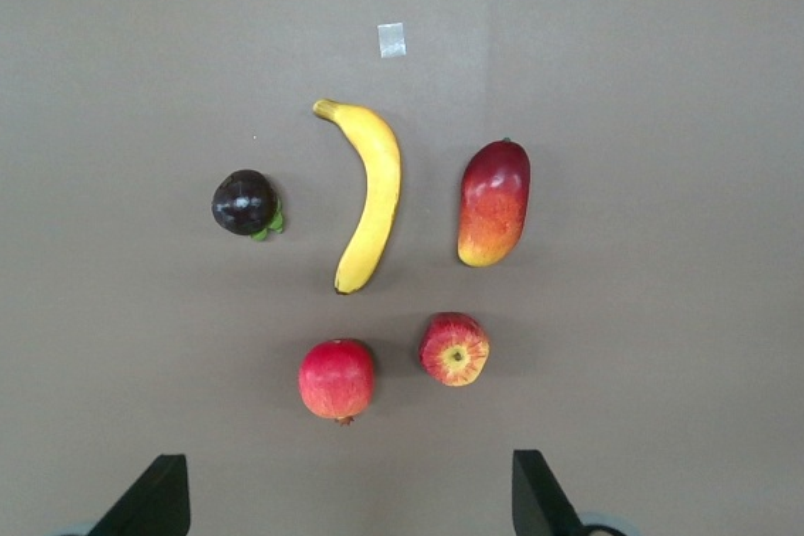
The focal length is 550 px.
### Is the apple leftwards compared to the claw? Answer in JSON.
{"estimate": false}

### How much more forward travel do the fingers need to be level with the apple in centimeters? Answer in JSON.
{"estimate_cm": 35.9}

